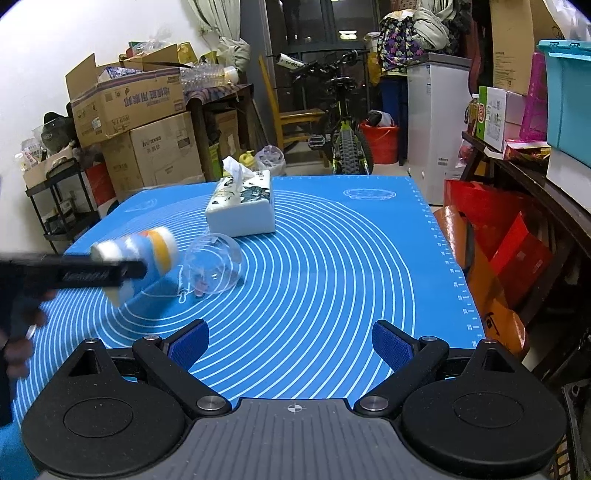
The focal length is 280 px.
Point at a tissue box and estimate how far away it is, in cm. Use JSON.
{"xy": [242, 212], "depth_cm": 35.8}
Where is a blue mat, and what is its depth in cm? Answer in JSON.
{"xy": [332, 259], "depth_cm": 31.8}
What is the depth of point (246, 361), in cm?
21.6
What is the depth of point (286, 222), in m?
0.406
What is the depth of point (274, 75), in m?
2.094
